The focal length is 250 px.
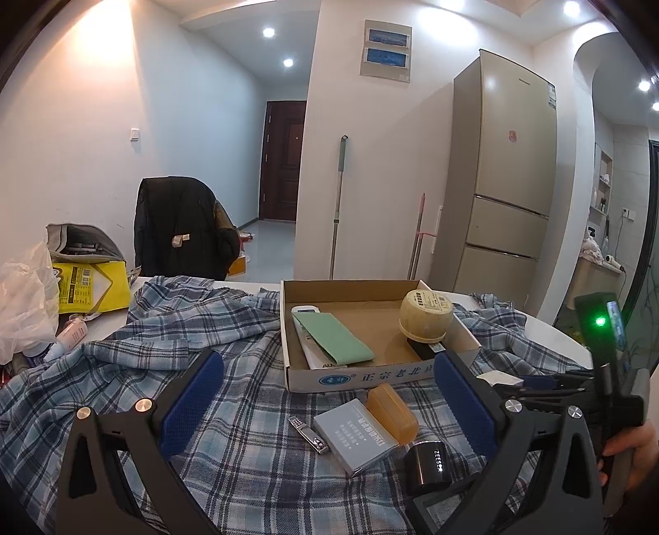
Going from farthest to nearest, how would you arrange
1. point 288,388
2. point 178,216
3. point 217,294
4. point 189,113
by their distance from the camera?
point 189,113, point 178,216, point 217,294, point 288,388

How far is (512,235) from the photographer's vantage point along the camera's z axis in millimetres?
1045

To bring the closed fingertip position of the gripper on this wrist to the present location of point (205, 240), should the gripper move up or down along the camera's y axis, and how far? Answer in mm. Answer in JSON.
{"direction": "up", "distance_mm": 239}

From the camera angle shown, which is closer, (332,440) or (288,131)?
(332,440)

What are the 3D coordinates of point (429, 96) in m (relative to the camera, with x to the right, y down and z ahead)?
(0.647, -1.174, 1.228)

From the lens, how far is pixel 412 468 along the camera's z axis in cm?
15.1

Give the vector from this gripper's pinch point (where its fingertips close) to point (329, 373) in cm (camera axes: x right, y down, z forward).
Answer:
(0.0, 5.7, 10.2)

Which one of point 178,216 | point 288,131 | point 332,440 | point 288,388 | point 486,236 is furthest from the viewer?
point 288,131

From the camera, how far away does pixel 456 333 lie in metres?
0.322

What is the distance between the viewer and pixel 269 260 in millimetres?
2660

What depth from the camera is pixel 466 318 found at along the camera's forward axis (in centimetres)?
38.7

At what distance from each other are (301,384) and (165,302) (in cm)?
27.4

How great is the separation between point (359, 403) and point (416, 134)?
5.304 feet

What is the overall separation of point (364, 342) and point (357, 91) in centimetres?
158.8

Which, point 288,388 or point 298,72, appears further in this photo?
point 298,72

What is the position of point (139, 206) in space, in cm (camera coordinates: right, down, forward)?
(-104.6, -39.4, 107.2)

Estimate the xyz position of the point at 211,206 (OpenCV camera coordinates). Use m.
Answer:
(-0.649, -0.395, 1.259)

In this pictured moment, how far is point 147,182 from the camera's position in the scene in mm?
1043

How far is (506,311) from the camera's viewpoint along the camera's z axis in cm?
38.1

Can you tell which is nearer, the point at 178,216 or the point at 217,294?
the point at 217,294

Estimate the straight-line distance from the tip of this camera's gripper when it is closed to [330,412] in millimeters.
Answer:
113

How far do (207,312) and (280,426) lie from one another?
0.201 meters

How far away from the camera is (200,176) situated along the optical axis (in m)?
2.302

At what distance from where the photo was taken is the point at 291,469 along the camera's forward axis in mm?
161

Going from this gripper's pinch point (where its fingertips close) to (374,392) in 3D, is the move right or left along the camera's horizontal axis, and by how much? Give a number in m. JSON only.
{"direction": "right", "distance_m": 0.041}

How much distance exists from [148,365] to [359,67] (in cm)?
180.0

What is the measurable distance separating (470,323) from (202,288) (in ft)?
1.498
